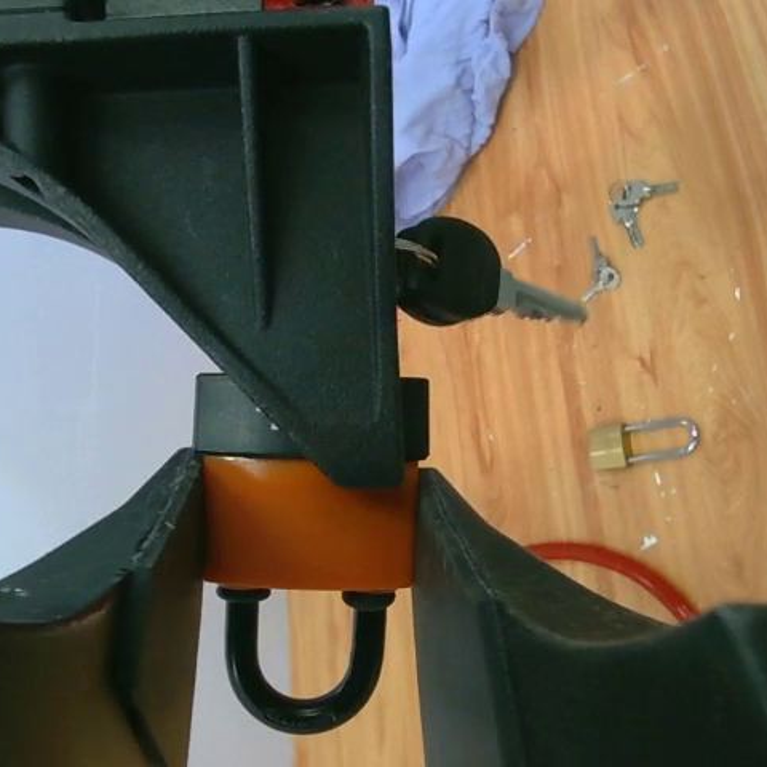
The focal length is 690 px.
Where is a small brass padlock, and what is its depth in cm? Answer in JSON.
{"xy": [612, 456], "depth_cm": 46.5}
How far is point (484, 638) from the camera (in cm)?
8.1
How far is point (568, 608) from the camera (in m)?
0.075
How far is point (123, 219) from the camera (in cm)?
12.2
